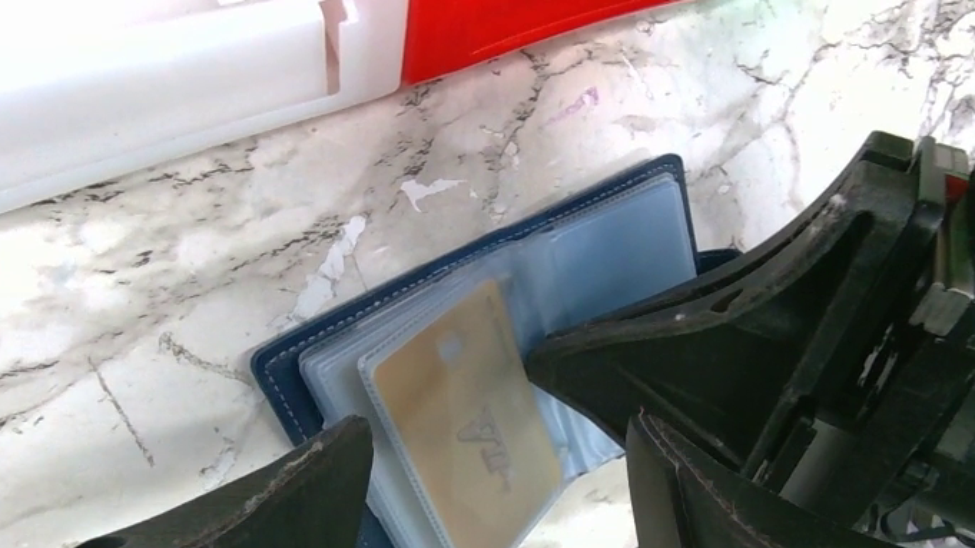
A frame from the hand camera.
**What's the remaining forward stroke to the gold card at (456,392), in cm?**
Around 2.9 centimetres forward.

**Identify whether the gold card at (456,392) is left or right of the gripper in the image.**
Confirmed: left.

